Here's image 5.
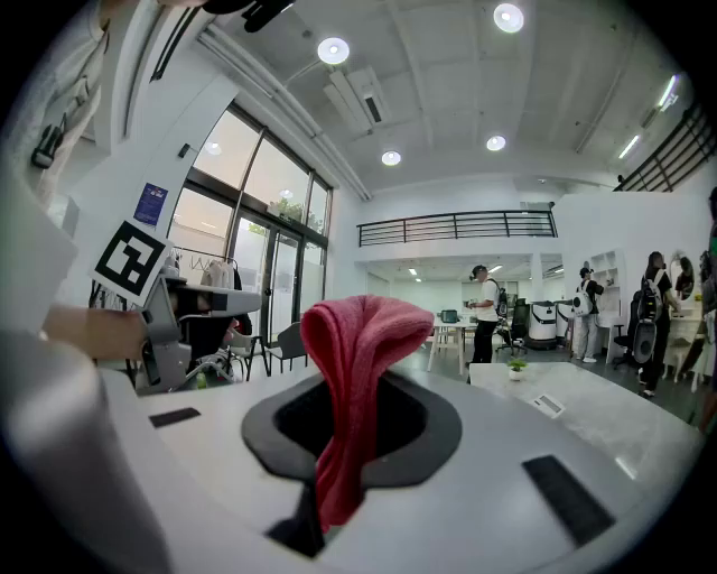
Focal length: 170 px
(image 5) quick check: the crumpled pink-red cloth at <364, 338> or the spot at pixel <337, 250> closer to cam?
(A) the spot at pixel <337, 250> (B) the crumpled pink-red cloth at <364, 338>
B
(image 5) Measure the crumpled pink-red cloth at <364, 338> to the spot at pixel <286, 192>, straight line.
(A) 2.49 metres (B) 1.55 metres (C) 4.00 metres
C
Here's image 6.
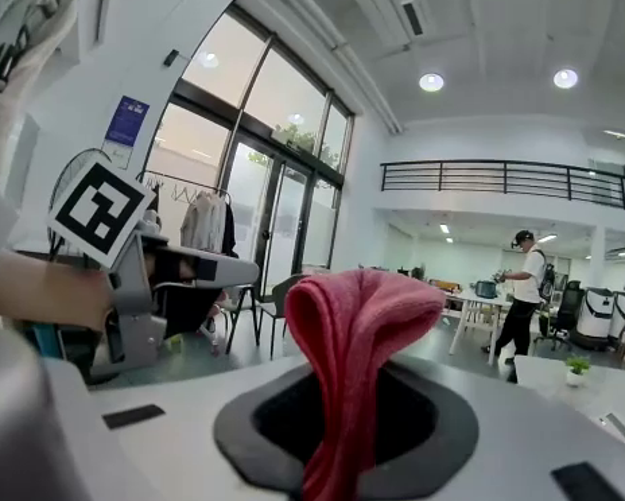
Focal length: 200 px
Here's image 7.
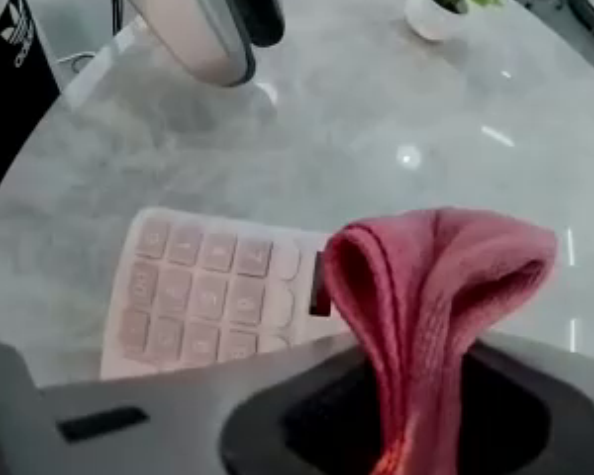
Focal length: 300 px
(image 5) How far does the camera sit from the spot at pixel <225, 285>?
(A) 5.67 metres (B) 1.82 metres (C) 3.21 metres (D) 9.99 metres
B
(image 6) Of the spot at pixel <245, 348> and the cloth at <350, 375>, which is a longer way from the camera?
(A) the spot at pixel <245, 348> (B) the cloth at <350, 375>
A
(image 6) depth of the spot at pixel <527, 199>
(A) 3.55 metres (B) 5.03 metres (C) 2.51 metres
C
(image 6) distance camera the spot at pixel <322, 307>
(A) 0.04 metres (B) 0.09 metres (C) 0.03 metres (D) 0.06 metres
B
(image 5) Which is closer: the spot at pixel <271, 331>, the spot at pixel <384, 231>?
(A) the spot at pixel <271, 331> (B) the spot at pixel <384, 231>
A
